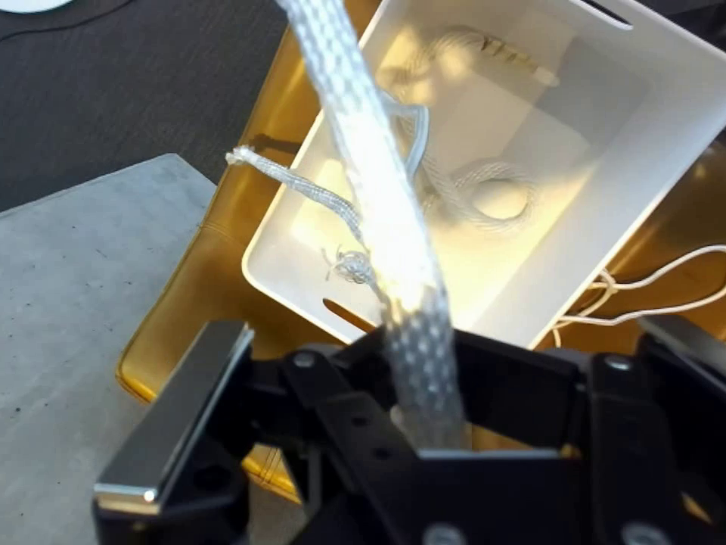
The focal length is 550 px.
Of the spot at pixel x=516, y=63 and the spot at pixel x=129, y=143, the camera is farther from the spot at pixel x=129, y=143.
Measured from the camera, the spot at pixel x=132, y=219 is 107.0 cm away.
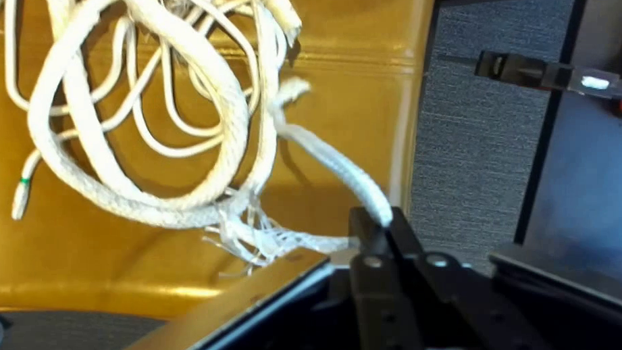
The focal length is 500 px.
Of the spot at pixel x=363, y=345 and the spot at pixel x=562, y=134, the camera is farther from the spot at pixel x=562, y=134.
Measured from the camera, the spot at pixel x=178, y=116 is 37.6 cm away.
